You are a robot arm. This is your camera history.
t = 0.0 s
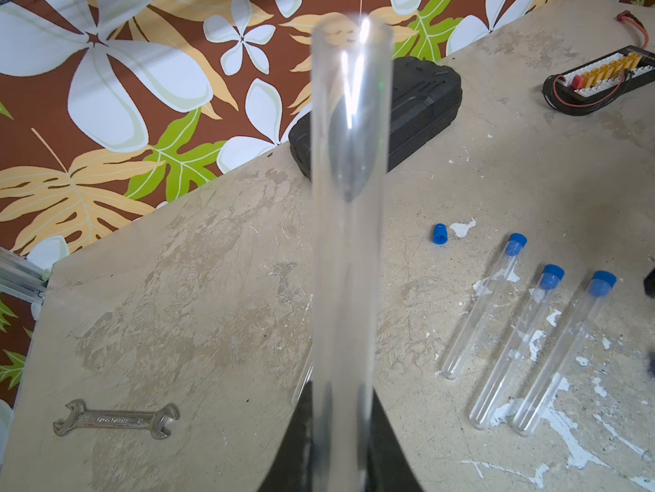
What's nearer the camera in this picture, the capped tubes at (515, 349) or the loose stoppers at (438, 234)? capped tubes
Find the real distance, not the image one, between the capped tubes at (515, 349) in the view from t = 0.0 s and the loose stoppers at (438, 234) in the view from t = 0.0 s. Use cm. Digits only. 12.7
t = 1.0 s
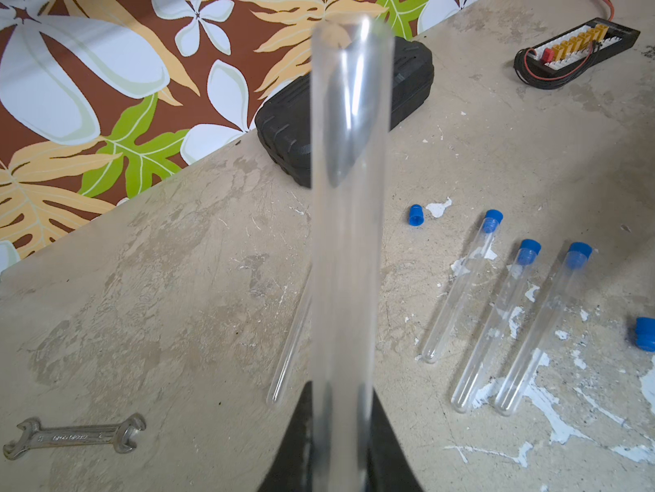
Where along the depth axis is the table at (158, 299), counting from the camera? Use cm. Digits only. 34.3
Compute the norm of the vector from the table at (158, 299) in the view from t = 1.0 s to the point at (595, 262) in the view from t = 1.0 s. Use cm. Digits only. 46.2
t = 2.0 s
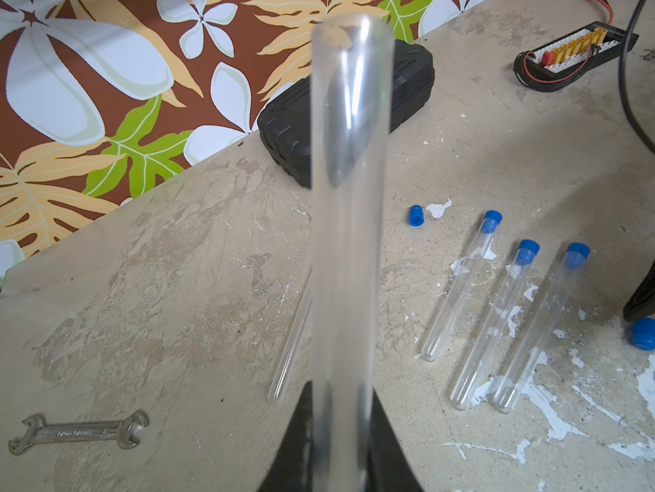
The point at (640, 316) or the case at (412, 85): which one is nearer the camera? point at (640, 316)
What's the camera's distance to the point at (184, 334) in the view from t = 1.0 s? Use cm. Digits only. 30.8
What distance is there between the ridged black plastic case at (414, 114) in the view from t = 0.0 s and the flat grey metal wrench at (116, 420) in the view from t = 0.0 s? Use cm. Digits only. 47.9
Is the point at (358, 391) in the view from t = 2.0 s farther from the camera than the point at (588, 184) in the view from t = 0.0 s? nope
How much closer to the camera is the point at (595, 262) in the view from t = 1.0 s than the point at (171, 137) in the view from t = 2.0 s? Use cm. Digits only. 21.2
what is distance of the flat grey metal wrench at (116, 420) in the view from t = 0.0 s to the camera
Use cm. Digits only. 30.2
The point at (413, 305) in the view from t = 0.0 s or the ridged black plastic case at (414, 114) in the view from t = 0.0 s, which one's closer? point at (413, 305) in the view from t = 0.0 s
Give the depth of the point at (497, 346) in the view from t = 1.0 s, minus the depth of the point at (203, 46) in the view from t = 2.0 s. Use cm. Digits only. -17.0
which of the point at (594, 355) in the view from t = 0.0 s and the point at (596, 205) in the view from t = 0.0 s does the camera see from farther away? point at (596, 205) in the view from t = 0.0 s
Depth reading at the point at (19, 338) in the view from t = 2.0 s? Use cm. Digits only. 36.8
